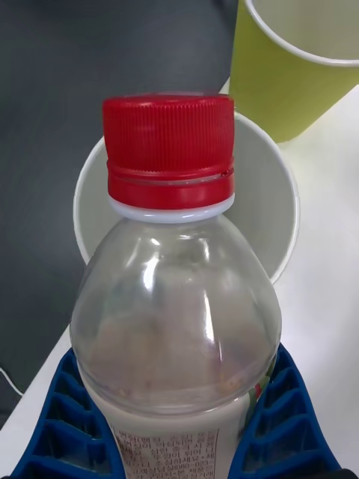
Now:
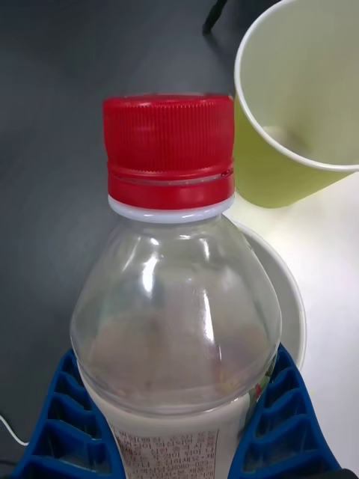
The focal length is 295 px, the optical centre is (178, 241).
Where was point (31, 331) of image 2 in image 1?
[30, 289]
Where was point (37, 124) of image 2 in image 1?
[36, 83]
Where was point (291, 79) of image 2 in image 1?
out of view
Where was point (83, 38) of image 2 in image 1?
out of view
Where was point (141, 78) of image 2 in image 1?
[144, 38]
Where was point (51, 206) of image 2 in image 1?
[50, 167]
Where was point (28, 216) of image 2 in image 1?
[27, 176]
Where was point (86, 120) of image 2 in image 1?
[86, 79]
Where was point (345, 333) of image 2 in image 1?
[338, 265]
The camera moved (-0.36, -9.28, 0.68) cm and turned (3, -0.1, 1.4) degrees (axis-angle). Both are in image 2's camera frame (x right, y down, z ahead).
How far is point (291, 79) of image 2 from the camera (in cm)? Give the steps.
Same point in image 1: out of view, so can't triangulate
Estimated depth ≈ 41.2 cm
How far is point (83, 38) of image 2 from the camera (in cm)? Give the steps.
Same point in image 1: out of view, so can't triangulate
Estimated depth ≈ 146.2 cm
